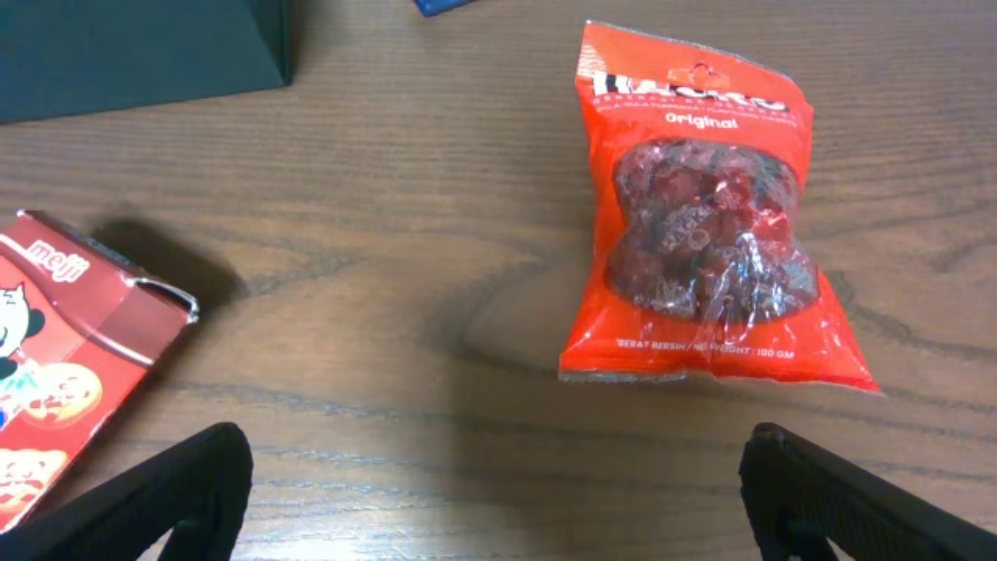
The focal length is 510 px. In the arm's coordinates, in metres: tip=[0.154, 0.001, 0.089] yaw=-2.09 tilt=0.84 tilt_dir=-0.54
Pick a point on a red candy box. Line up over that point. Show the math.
Red candy box: pixel (63, 359)
Where the gripper would land: (488, 480)
Gap right in the picture ≈ -0.136 m
Gap up in the picture ≈ 0.033 m
Picture right, in the arm's axes = (cos(yaw), sin(yaw)) = (cos(-2.09), sin(-2.09)) = (-0.496, -0.868)
Picture up, in the arm's axes = (-sin(yaw), cos(yaw)) = (0.868, -0.496)
Move = gap right × picture right + gap up × picture up = -0.136 × (-0.496, -0.868) + 0.033 × (0.868, -0.496) = (0.096, 0.102) m
Target = tip + move = (0.154, 0.001) + (0.096, 0.102) = (0.250, 0.103) m
Length of the move = √(0.096² + 0.102²) = 0.140 m
Lined up already (within 0.02 m)? 0.140 ≥ 0.02, so no
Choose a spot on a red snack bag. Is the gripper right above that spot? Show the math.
Red snack bag: pixel (703, 218)
Where the gripper would land: (488, 480)
Gap right in the picture ≈ 0.078 m
Gap up in the picture ≈ 0.089 m
Picture right, in the arm's axes = (cos(yaw), sin(yaw)) = (cos(-2.09), sin(-2.09)) = (-0.496, -0.868)
Picture up, in the arm's axes = (-sin(yaw), cos(yaw)) = (0.868, -0.496)
Move = gap right × picture right + gap up × picture up = 0.078 × (-0.496, -0.868) + 0.089 × (0.868, -0.496) = (0.039, -0.112) m
Target = tip + move = (0.154, 0.001) + (0.039, -0.112) = (0.193, -0.111) m
Length of the move = √(0.039² + (-0.112)²) = 0.119 m
Lined up (within 0.02 m)? 0.119 ≥ 0.02, so no
